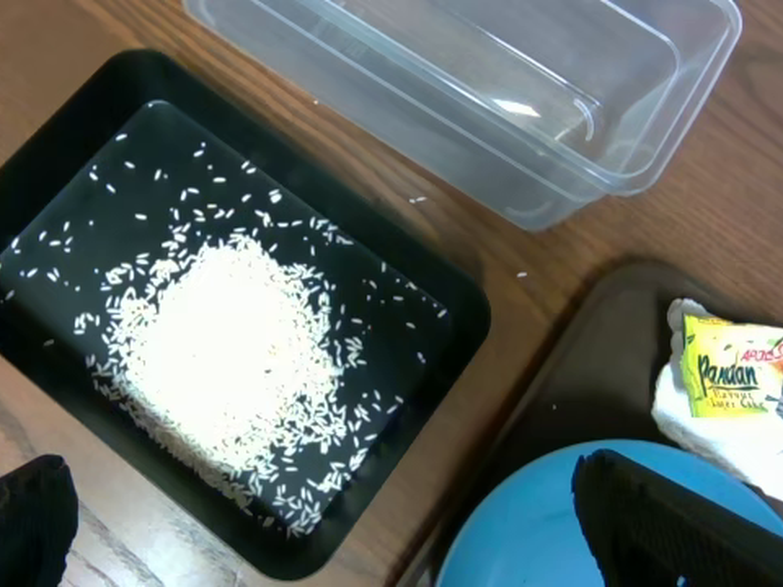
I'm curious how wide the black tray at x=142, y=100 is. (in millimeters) 197mm
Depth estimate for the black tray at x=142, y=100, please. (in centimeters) 34.2cm
